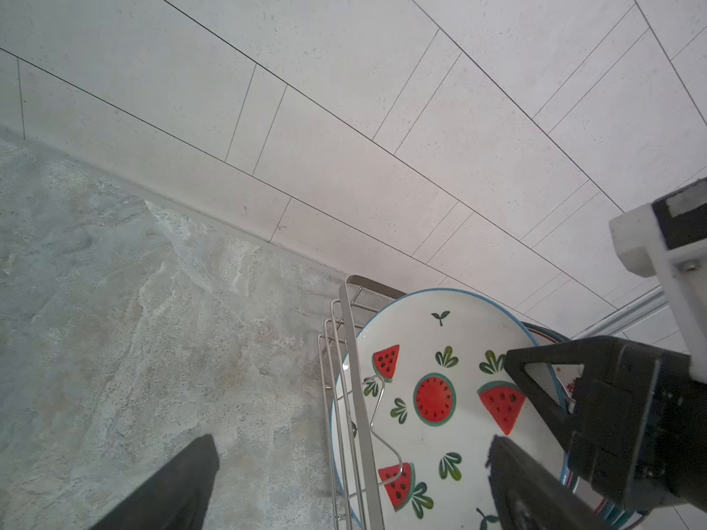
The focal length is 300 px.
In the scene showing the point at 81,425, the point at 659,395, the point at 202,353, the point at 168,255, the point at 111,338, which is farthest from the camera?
the point at 168,255

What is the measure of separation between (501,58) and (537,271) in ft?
1.303

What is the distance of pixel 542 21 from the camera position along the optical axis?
0.348 meters

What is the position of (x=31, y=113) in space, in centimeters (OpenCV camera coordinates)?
(-37.0, -16.4, 34.8)

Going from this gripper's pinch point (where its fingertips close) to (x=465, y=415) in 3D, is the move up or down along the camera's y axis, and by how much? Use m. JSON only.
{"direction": "down", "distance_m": 0.059}

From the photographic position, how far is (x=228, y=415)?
26.5 centimetres

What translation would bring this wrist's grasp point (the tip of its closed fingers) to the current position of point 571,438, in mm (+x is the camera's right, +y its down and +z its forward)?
(113, 26, 55)

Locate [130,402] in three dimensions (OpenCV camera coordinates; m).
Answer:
(-0.179, 0.103, 0.229)

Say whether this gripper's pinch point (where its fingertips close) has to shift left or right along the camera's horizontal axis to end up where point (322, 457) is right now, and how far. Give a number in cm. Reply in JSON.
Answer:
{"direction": "left", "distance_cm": 3.0}

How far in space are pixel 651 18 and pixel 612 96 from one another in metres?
0.074

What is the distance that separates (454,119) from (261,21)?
0.825 ft

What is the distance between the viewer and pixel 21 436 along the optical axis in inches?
7.28

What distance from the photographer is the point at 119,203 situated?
0.354 meters

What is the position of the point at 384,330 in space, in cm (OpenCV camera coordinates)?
(3.2, 6.4, 30.4)

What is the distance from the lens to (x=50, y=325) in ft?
0.769

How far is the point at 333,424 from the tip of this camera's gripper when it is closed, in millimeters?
210

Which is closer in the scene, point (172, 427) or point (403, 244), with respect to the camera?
point (172, 427)

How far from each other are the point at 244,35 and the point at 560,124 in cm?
41.6

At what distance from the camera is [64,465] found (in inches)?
7.35

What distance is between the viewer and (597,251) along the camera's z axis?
1.924ft

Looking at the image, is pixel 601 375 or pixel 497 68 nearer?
pixel 601 375

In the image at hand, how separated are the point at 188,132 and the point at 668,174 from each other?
720 mm

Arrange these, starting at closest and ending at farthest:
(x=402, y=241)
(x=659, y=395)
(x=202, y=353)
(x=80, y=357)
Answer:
1. (x=659, y=395)
2. (x=80, y=357)
3. (x=202, y=353)
4. (x=402, y=241)

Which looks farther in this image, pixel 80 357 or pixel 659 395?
pixel 80 357

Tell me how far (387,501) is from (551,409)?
0.145 meters

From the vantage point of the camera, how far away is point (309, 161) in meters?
0.420

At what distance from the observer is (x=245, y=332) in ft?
1.095
